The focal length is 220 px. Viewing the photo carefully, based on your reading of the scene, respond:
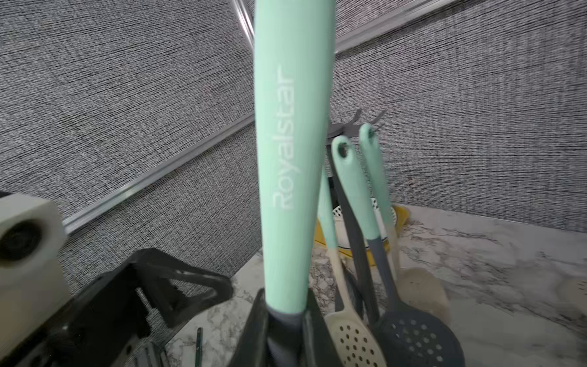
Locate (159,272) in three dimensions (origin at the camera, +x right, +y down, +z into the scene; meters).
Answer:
(-0.102, 0.063, 0.166)

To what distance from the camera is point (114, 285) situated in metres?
0.156

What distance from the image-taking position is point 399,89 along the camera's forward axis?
56.3 centimetres

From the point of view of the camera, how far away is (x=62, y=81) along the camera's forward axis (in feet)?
1.602

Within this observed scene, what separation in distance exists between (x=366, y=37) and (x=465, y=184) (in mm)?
422

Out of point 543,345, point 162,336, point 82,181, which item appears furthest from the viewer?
point 162,336

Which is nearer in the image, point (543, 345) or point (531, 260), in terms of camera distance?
point (543, 345)

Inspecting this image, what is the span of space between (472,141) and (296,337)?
0.621 m

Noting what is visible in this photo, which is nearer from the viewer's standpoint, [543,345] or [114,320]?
[114,320]

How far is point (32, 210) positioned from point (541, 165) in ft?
2.386

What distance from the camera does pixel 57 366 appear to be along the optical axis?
0.411 ft

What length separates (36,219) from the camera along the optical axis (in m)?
0.110

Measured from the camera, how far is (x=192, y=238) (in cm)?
70.7

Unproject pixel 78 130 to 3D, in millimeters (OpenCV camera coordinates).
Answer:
(-526, -121, 514)

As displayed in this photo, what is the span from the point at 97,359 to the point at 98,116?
600mm

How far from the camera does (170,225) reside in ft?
2.169

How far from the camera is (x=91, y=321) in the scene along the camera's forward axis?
0.456ft

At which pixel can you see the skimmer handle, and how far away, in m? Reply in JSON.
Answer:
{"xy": [287, 139], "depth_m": 0.049}
